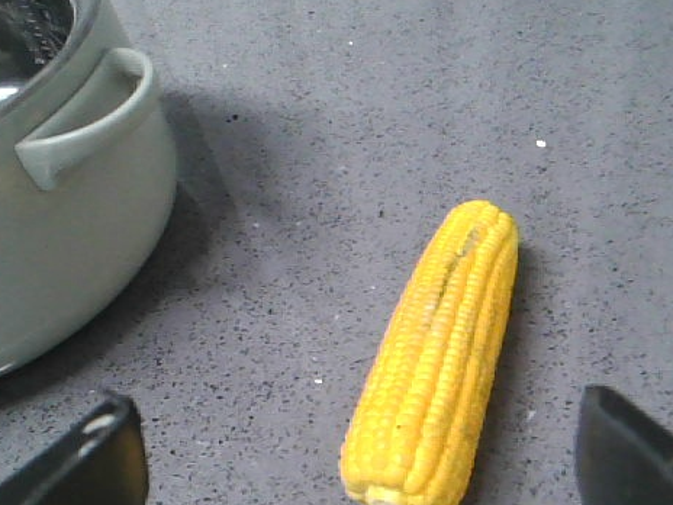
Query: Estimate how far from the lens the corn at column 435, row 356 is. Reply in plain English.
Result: About 27.4 centimeters.
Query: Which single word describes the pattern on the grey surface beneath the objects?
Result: Speckled
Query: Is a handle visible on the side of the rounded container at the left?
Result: Yes, a handle is visible on the side of the container.
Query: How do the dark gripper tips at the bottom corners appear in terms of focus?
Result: The gripper tips appear blurred and out of focus.
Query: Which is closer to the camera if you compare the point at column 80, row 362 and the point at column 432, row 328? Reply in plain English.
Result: The point at column 432, row 328 is nearer.
